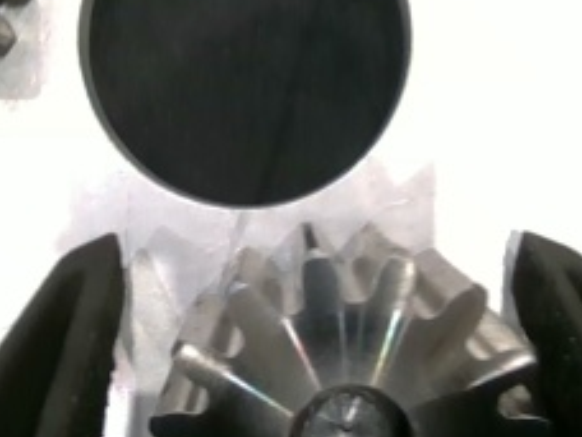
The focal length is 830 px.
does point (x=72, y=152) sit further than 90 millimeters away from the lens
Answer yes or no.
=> yes
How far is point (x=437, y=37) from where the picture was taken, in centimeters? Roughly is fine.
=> 13 centimeters or so.
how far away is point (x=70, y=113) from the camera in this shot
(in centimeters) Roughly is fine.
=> Roughly 13 centimeters.
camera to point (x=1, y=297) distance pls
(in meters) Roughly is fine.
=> The camera is 0.13 meters from point (x=1, y=297).
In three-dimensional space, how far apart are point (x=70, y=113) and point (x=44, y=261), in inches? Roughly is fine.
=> About 1 inch, straight-line.
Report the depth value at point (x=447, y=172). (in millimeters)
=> About 130 millimeters.
